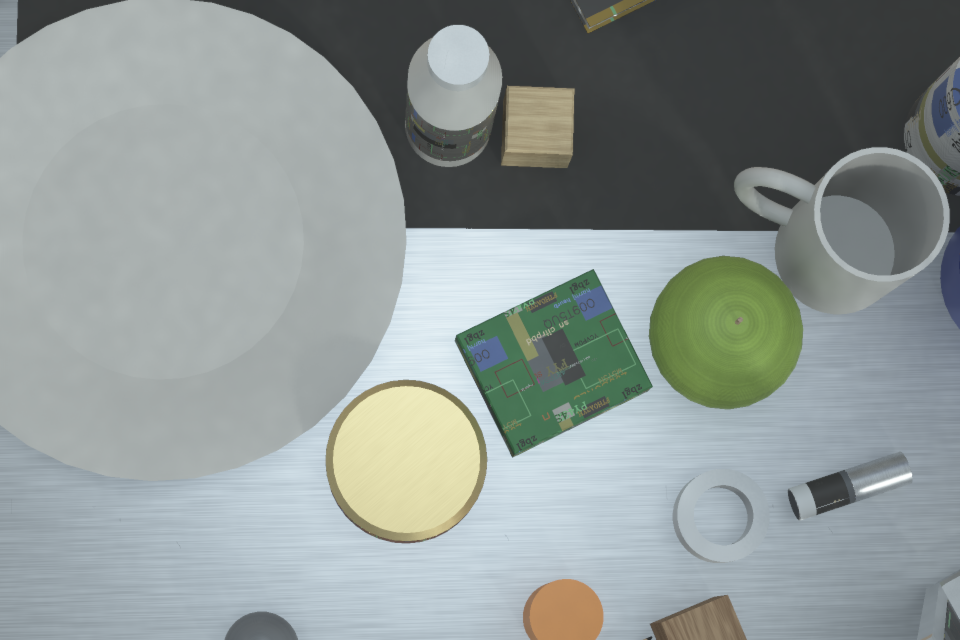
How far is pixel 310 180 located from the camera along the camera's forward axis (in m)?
1.21

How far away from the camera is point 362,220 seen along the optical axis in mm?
1204

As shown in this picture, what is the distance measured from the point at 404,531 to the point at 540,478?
8.7 cm

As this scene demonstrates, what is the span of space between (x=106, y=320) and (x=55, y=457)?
80mm

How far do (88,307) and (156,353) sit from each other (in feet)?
0.15

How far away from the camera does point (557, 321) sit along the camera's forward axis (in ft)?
3.90

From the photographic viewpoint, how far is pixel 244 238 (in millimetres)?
1209

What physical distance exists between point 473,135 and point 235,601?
0.28 meters

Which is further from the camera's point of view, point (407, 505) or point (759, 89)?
point (759, 89)

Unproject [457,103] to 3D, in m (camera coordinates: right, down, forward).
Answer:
(-0.011, -0.108, 1.108)

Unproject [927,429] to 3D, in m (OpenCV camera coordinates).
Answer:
(0.244, 0.060, 1.217)

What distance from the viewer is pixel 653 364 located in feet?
3.98

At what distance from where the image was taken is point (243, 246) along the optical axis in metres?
1.21

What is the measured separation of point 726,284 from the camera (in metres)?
1.15

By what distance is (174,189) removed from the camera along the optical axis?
1.21m

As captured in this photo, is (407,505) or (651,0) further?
(651,0)
